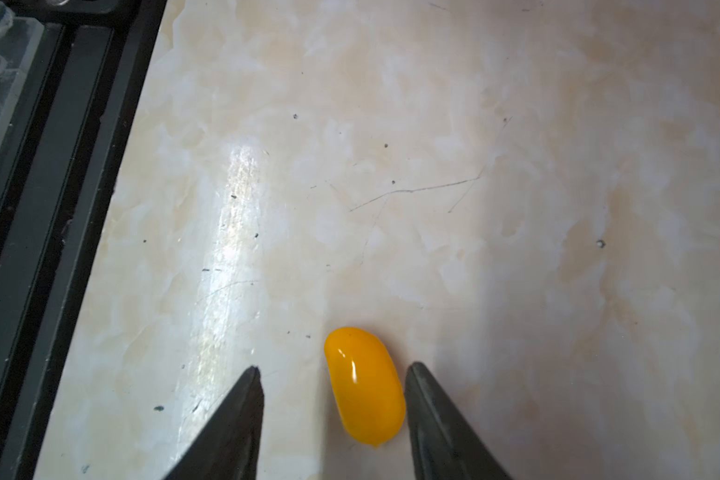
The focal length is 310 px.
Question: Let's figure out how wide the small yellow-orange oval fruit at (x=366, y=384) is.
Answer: approximately 1.0 in

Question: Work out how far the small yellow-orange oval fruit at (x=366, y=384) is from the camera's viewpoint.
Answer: approximately 4.4 in

